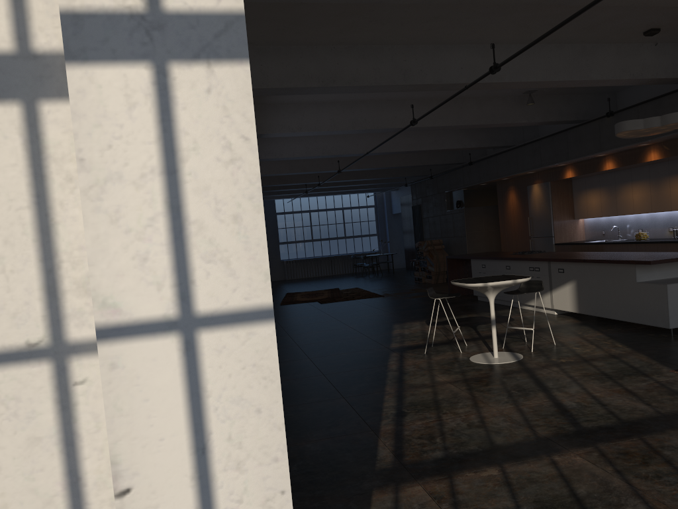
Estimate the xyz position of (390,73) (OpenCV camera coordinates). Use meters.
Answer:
(0.34, -2.47, 7.46)

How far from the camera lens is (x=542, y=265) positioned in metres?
9.91

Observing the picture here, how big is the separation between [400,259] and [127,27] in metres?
25.7

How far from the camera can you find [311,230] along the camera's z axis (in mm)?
26422

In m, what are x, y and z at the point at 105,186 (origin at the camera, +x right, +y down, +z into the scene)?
(-0.58, -0.18, 1.33)

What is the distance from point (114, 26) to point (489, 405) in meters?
4.55

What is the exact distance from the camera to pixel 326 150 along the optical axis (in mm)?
13143

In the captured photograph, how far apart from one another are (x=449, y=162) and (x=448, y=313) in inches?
283

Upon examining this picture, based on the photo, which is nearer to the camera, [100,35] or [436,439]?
[100,35]

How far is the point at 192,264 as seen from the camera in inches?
54.3

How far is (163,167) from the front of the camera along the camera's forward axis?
53.4 inches

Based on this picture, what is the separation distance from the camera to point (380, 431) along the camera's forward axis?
4.73 m

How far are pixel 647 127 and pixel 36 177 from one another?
784 centimetres

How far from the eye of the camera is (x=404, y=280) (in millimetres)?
19668

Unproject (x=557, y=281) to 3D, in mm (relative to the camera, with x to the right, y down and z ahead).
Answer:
(3141, 227, 9532)

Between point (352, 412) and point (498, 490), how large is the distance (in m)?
2.04

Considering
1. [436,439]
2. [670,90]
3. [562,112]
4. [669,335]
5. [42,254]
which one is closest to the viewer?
[42,254]

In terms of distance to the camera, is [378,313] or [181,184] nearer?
[181,184]

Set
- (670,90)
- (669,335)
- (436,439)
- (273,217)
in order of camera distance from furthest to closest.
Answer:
(273,217), (670,90), (669,335), (436,439)

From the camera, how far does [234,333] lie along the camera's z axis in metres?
1.41

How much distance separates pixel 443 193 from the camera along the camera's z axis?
59.0 feet

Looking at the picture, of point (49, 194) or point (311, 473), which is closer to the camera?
point (49, 194)

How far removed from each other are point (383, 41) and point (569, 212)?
25.0 ft
